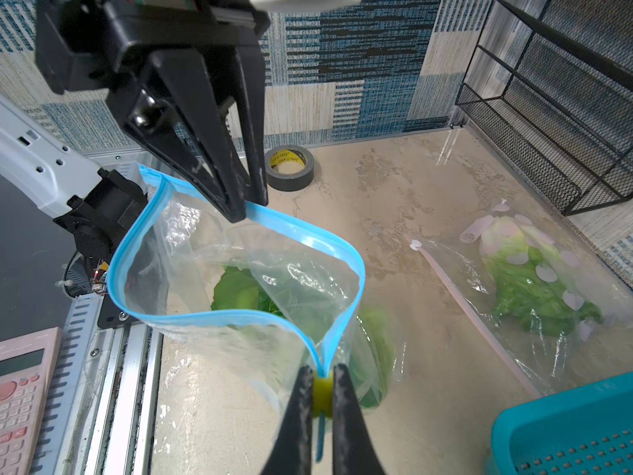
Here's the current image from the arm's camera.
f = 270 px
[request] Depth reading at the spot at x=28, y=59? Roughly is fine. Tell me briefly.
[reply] Roughly 18 in.
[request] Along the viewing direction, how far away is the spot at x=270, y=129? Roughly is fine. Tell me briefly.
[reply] 26 in, roughly.
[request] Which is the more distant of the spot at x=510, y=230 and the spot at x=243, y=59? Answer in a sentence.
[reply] The farther one is the spot at x=510, y=230.
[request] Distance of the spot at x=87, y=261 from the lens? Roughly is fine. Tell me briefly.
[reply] About 17 in from the camera.
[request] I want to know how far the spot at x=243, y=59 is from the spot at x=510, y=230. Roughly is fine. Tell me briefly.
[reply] 17 in or so.
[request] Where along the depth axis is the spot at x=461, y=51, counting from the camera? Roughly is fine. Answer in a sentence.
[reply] I'd say 25 in.
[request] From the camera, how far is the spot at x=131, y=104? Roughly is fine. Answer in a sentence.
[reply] The depth is 6 in.
